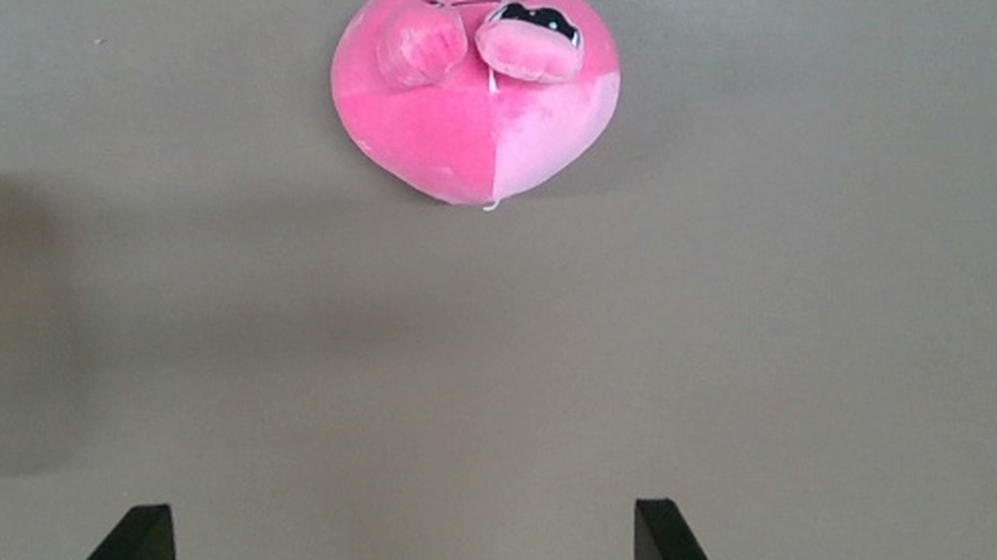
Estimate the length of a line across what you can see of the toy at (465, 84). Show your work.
Real size ≈ 17.1 cm
Endpoints: (365, 151), (587, 3)
Apparent size = √((587 - 365)² + (151 - 3)²) = 267 px
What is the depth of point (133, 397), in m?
0.641
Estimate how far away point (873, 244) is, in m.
0.596
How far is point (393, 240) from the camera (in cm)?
60.8
